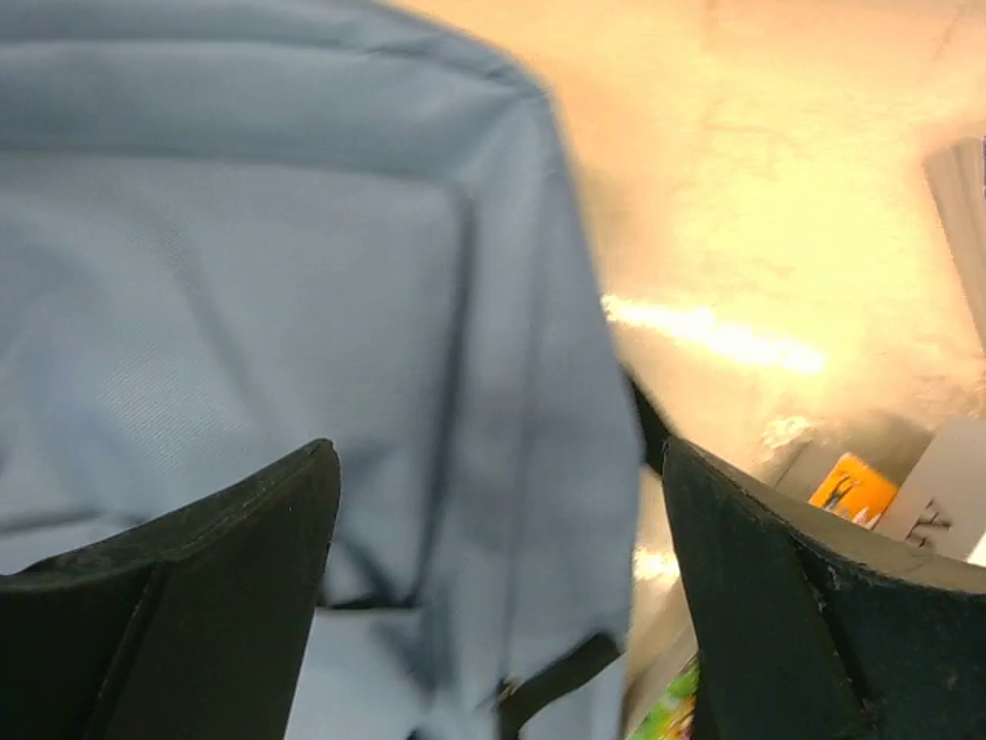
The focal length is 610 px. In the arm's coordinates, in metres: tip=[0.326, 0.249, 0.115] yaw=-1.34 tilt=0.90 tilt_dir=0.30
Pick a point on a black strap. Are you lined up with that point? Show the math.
Black strap: at (583, 663)
Where the gripper would land if lowered straight down: (512, 439)
Error right in the picture ≈ 0.022 m
Error up in the picture ≈ -0.075 m
Picture right, in the arm's axes = (cos(yaw), sin(yaw)) = (cos(-1.34), sin(-1.34)) = (0.229, -0.973)
Picture up, in the arm's axes = (-sin(yaw), cos(yaw)) = (0.973, 0.229)
Move = error right · picture right + error up · picture up = 0.022 · (0.229, -0.973) + (-0.075) · (0.973, 0.229) = (-0.068, -0.039) m
New position = tip + move = (0.326, 0.249) + (-0.068, -0.039) = (0.258, 0.210) m
Length of the move = √((-0.068)² + (-0.039)²) = 0.078 m
Lined up (within 0.02 m)? 0.078 ≥ 0.02, so no
